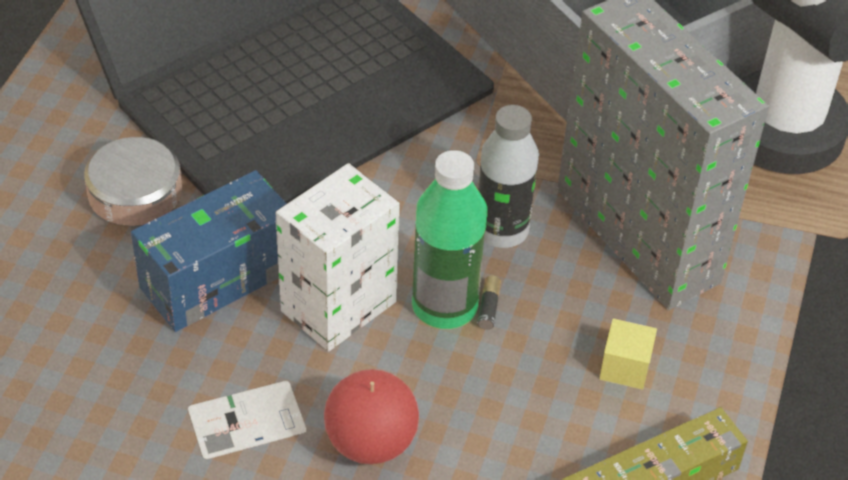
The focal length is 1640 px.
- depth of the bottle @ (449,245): 1.33 m
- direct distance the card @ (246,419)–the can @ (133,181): 0.26 m
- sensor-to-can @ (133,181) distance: 1.46 m
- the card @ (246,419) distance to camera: 1.34 m
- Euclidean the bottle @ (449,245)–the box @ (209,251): 0.20 m
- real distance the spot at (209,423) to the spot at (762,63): 0.66 m
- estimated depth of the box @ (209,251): 1.36 m
